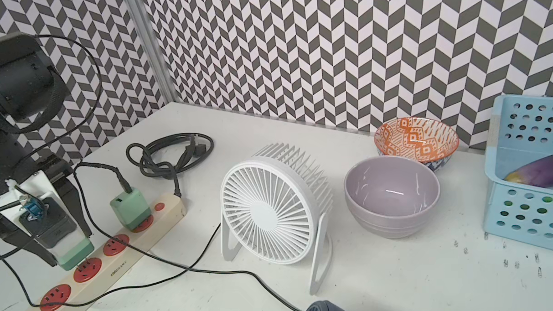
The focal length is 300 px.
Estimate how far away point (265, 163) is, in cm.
31.5
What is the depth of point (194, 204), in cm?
51.0
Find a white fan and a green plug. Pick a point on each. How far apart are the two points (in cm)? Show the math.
White fan: pixel (277, 199), depth ≈ 32.3 cm
Green plug: pixel (128, 204), depth ≈ 44.2 cm
Offset in the image plane ≈ 21.0 cm
Depth offset = 44.2 - 32.3 = 11.9 cm
Total distance = √(offset in the image plane² + depth offset²) = √(21.0² + 11.9²) = 24.1 cm
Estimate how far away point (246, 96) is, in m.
0.726
